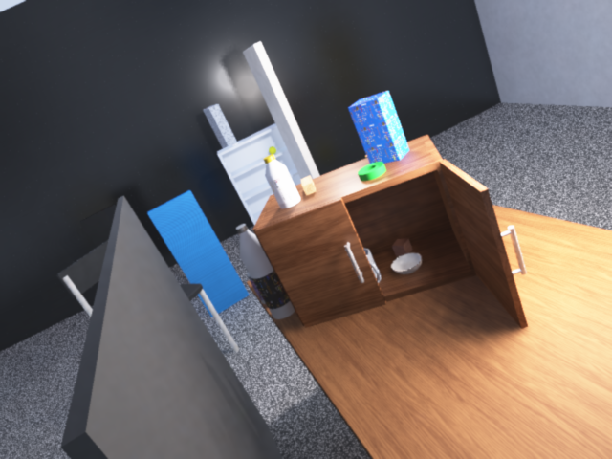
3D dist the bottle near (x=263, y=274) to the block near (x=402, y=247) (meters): 0.42
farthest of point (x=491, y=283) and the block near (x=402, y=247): block near (x=402, y=247)
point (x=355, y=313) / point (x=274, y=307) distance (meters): 0.26
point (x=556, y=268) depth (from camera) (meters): 1.04
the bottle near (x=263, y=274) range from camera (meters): 1.30
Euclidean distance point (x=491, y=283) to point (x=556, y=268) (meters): 0.17
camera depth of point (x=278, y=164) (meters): 1.17
